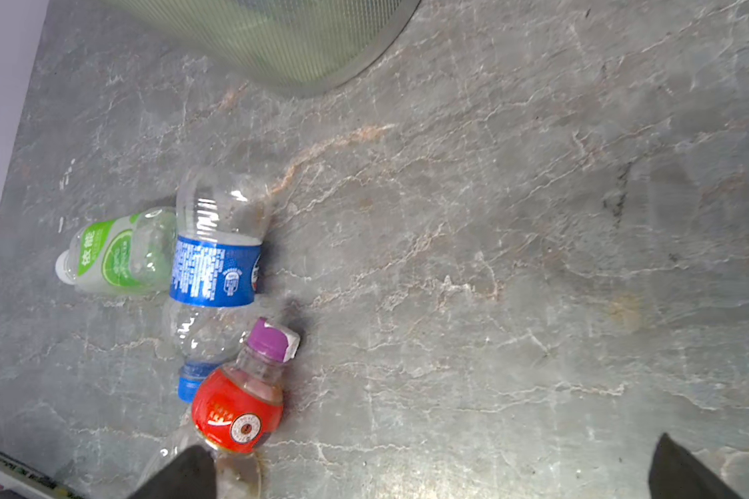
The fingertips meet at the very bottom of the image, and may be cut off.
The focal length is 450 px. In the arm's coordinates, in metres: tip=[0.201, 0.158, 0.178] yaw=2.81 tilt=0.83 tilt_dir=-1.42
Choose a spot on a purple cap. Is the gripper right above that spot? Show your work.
Purple cap: pixel (272, 341)
Where the gripper would land: (570, 388)
Gap right in the picture ≈ -0.187 m
Gap up in the picture ≈ 0.023 m
Picture right, in the arm's axes = (cos(yaw), sin(yaw)) = (cos(2.81), sin(2.81)) = (-0.946, 0.326)
Picture up, in the arm's axes = (-sin(yaw), cos(yaw)) = (-0.326, -0.946)
Move = gap right * picture right + gap up * picture up = -0.187 * (-0.946, 0.326) + 0.023 * (-0.326, -0.946) = (0.169, -0.083) m
New position = tip + move = (0.201, 0.158) + (0.169, -0.083) = (0.370, 0.075) m
Length of the move = sqrt(0.169^2 + (-0.083)^2) = 0.188 m
Lined up (within 0.02 m)? 0.188 >= 0.02, so no
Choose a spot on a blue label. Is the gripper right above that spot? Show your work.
Blue label: pixel (214, 269)
Where the gripper would land: (570, 388)
Gap right in the picture ≈ -0.222 m
Gap up in the picture ≈ 0.067 m
Picture right, in the arm's axes = (cos(yaw), sin(yaw)) = (cos(2.81), sin(2.81)) = (-0.946, 0.326)
Picture up, in the arm's axes = (-sin(yaw), cos(yaw)) = (-0.326, -0.946)
Move = gap right * picture right + gap up * picture up = -0.222 * (-0.946, 0.326) + 0.067 * (-0.326, -0.946) = (0.188, -0.136) m
New position = tip + move = (0.201, 0.158) + (0.188, -0.136) = (0.389, 0.022) m
Length of the move = sqrt(0.188^2 + (-0.136)^2) = 0.232 m
Lined up (within 0.02 m)? 0.232 >= 0.02, so no
